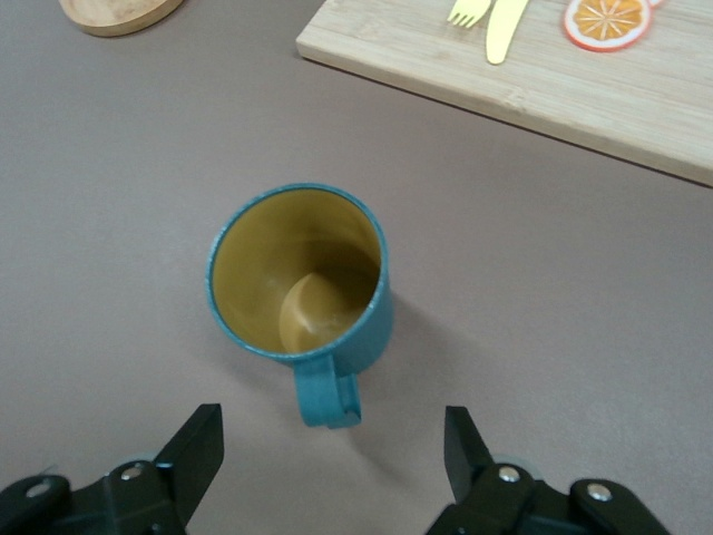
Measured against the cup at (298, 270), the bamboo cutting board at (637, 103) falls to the right in the image.
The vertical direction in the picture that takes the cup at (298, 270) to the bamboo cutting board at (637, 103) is up.
